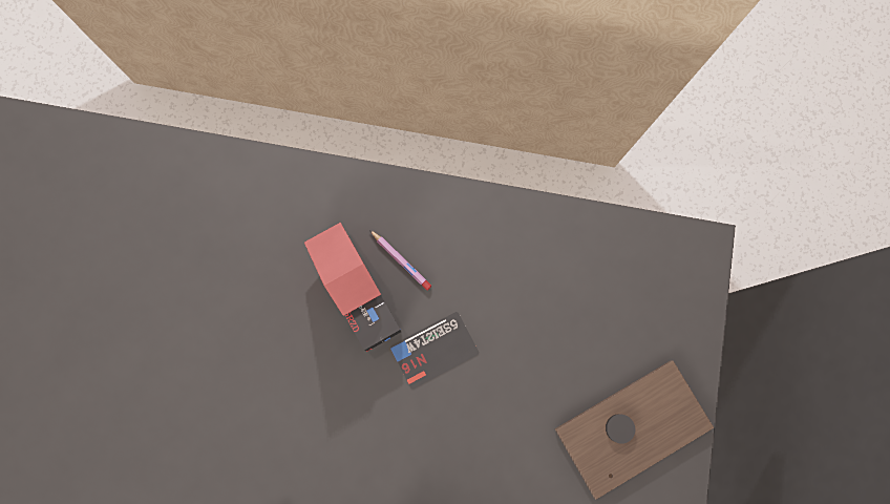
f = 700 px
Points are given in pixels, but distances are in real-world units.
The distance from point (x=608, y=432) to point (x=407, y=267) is 28 cm.
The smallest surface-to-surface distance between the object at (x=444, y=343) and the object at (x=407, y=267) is 4 cm.
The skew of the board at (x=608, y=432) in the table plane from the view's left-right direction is 29°.
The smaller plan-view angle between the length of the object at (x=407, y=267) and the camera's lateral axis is 44°.
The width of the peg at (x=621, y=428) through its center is 3 cm.
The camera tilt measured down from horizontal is 80°.
